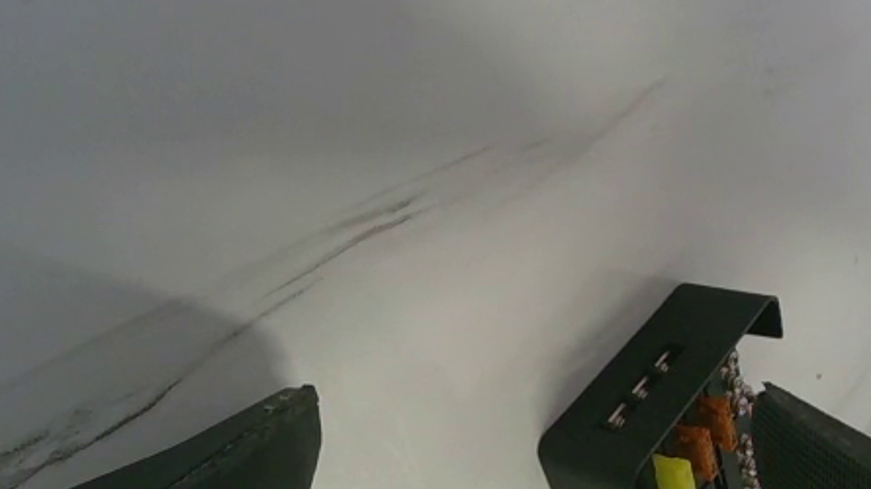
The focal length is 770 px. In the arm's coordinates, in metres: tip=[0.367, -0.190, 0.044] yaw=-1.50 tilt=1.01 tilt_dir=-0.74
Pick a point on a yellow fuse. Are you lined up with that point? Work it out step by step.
Yellow fuse: pixel (676, 478)
Spot straight below the gripper: (386, 358)
Offset right in the image ≈ 0.074 m
Offset up in the image ≈ -0.047 m
Image right, in the arm's axes = (cos(yaw), sin(yaw)) = (cos(-1.50), sin(-1.50)) = (0.071, -0.997)
Image up, in the arm's axes = (-sin(yaw), cos(yaw)) = (0.997, 0.071)
Move = offset right * image right + offset up * image up = 0.074 * (0.071, -0.997) + (-0.047) * (0.997, 0.071) = (-0.042, -0.077) m
Goal = tip + move = (0.367, -0.190) + (-0.042, -0.077) = (0.325, -0.267) m
Distance to move = sqrt((-0.042)^2 + (-0.077)^2) = 0.088 m
Lined up (within 0.02 m)? 0.088 >= 0.02, so no
